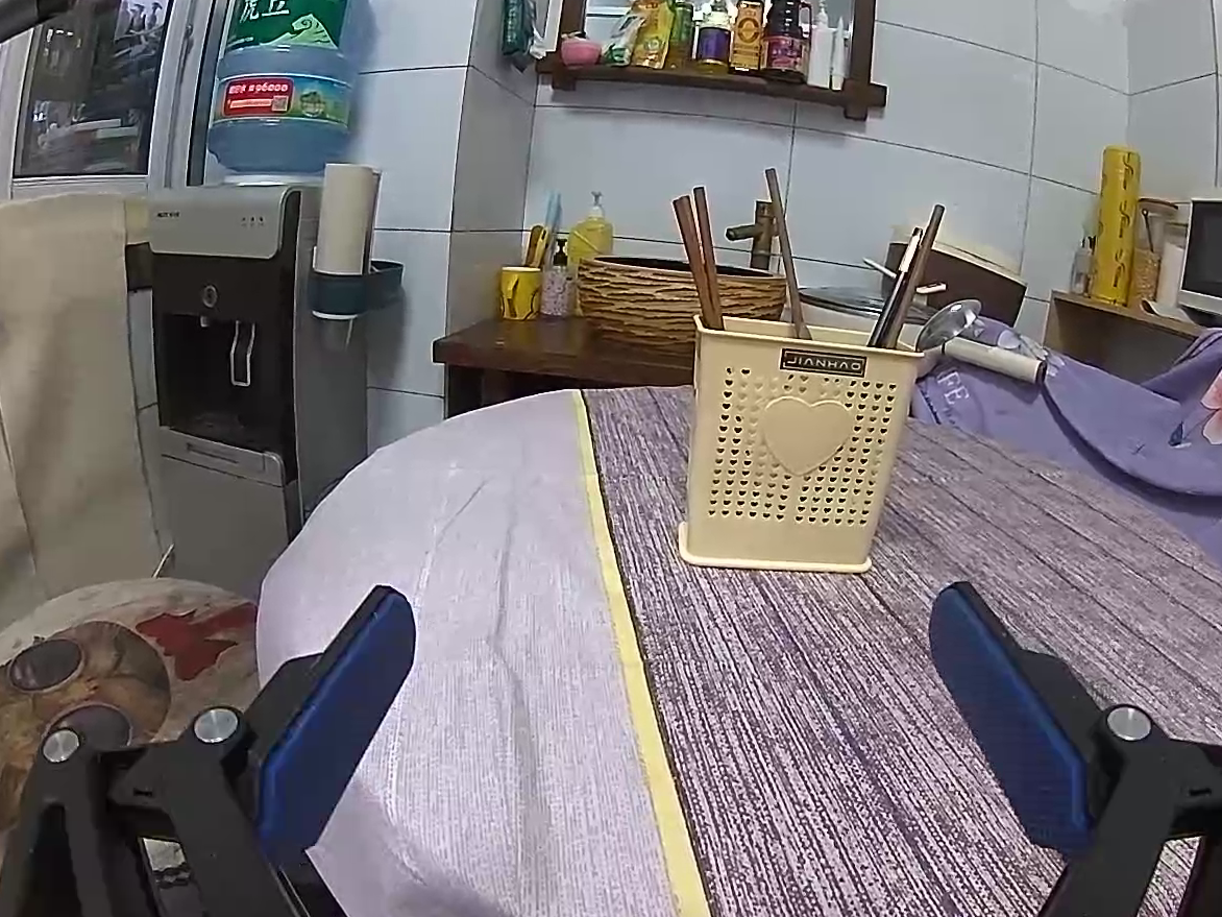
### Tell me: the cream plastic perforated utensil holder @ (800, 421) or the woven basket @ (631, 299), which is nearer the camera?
The cream plastic perforated utensil holder

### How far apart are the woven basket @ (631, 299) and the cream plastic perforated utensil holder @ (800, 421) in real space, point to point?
0.686 m

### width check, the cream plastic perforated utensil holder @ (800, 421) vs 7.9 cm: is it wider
Yep

